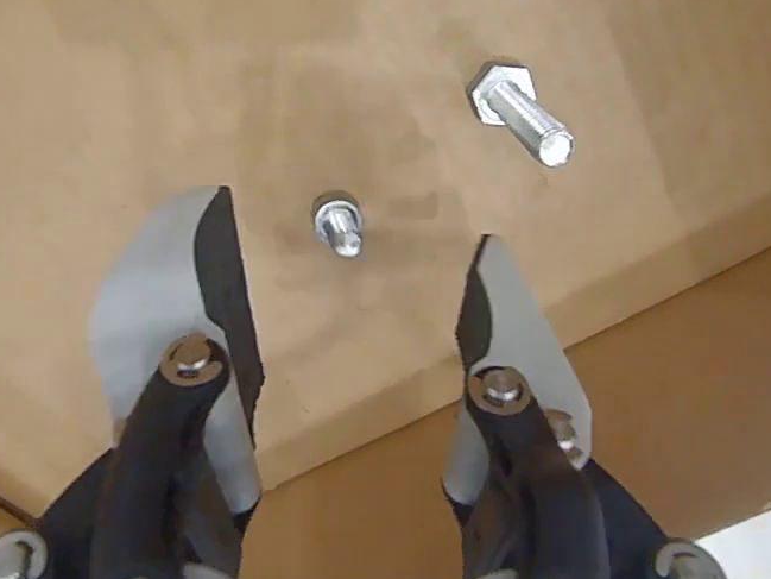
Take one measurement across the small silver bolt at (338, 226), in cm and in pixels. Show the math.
Actual span ≈ 1.6 cm
Edge pixels: (338, 194), (338, 256)
Span in the image = 256 - 194 = 62 px
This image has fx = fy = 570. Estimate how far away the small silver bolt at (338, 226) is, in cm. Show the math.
Distance from the camera = focal length · actual span / span in the image = 570 · 1.6 / 62 = 14.7 cm
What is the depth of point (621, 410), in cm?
15.4
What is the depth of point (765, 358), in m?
0.141
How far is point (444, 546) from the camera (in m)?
0.156
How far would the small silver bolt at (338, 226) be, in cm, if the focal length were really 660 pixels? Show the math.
Distance from the camera = focal length · actual span / span in the image = 660 · 1.6 / 62 = 17.0 cm
